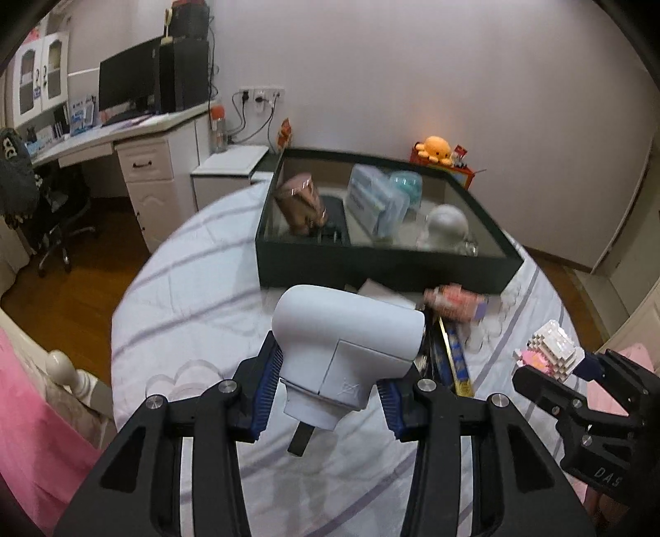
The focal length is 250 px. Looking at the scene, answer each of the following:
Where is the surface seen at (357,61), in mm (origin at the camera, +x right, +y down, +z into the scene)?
(170, -1058, 945)

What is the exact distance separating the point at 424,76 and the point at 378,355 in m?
1.46

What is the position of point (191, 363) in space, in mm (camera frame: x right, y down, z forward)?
(-99, 68, 163)

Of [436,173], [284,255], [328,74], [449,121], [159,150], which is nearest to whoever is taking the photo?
[284,255]

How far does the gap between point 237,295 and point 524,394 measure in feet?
0.76

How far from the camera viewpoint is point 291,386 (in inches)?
3.55

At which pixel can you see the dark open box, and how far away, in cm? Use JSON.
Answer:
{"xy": [371, 264], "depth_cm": 21.1}

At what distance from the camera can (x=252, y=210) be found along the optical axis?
31.4 cm

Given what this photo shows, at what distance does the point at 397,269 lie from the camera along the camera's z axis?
21.6cm

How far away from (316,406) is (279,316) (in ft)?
0.12

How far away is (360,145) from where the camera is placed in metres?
1.28

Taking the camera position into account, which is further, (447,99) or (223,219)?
(447,99)

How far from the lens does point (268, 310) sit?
209mm

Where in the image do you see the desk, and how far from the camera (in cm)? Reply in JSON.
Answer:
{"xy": [136, 124], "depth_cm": 73.1}

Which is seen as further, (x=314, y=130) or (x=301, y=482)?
(x=314, y=130)

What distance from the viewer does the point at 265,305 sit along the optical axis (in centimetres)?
21.2

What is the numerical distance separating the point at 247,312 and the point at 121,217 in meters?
1.92

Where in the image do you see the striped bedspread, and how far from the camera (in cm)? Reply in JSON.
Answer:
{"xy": [198, 298], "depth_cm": 20.6}

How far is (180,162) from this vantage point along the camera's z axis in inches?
35.88

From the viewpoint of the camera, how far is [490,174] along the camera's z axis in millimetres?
1301
